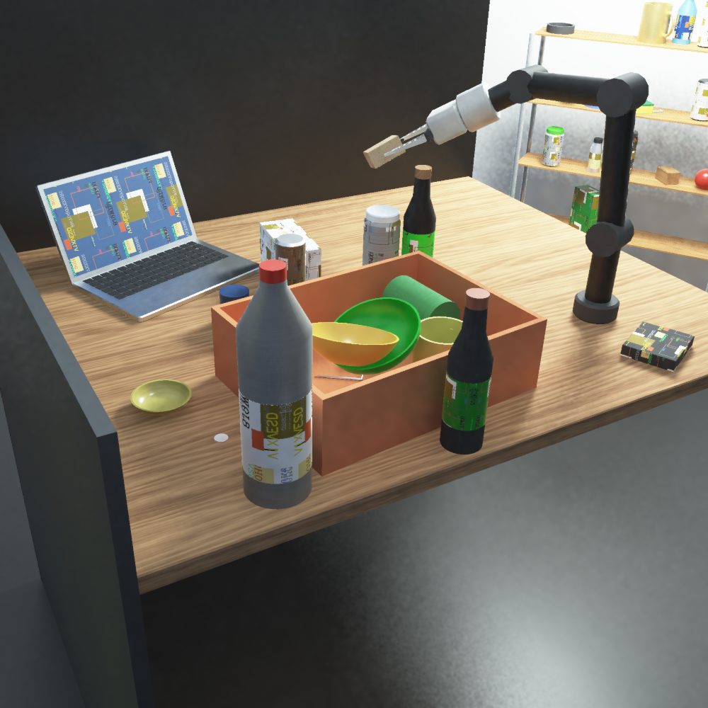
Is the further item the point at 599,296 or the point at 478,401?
the point at 599,296

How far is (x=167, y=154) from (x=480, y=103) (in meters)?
0.630

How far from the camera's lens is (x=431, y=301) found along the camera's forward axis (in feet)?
4.341

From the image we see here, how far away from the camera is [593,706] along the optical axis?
1835 mm

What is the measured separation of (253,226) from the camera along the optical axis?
1.853m

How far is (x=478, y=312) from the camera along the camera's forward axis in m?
1.064

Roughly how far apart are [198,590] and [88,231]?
97.1cm

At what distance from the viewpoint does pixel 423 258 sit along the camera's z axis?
1.443 meters

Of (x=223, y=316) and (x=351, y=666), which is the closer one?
(x=223, y=316)

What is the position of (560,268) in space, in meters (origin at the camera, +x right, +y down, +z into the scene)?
(0.417, -0.172, 1.705)

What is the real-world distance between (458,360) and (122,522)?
463 mm

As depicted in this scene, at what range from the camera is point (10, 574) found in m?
2.123

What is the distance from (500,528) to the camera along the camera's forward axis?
7.616 ft

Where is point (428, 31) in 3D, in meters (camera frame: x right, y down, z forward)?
(0.172, -0.742, 1.943)

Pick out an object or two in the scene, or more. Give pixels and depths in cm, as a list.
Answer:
- jar [381, 233]: 153.6 cm
- laptop [135, 238]: 165.2 cm

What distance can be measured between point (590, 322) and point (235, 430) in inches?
26.88

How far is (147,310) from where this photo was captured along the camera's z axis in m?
1.472

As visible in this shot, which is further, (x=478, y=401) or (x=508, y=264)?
(x=508, y=264)
